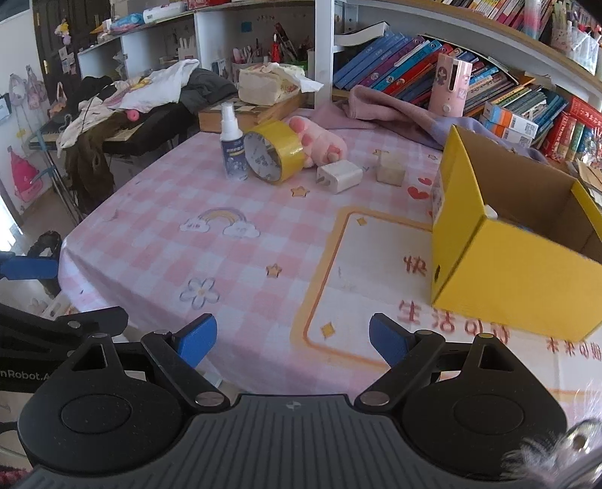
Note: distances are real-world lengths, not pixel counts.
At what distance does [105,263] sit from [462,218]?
1.275 ft

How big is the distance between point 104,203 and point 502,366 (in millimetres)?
497

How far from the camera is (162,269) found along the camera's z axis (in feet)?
0.94

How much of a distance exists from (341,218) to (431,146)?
33.0 cm

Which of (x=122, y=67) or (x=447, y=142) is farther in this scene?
(x=122, y=67)

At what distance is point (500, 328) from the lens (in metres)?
0.23

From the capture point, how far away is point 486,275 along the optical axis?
0.644 feet

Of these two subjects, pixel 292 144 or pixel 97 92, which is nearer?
pixel 292 144

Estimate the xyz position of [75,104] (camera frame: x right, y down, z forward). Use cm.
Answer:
(-71.9, -48.4, 63.4)

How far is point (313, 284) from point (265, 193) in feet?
0.53

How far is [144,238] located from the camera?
321 mm

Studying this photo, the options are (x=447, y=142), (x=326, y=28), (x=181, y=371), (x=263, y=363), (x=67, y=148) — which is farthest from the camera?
(x=67, y=148)

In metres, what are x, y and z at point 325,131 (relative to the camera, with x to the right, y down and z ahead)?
(0.051, -0.174, 0.387)

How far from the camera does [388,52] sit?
0.54 m

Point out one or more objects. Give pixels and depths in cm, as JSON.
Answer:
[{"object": "small beige block", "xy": [390, 169], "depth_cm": 38.3}, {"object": "yellow box", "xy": [519, 260], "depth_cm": 17.1}, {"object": "printed mat", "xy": [361, 286], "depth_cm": 27.0}, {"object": "pink plush paw", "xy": [320, 145], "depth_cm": 38.3}, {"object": "white charger", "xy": [339, 176], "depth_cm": 36.3}]

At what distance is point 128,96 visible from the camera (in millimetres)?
588

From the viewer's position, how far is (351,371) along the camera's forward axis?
21.1 centimetres

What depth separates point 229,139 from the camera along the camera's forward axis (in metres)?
0.35
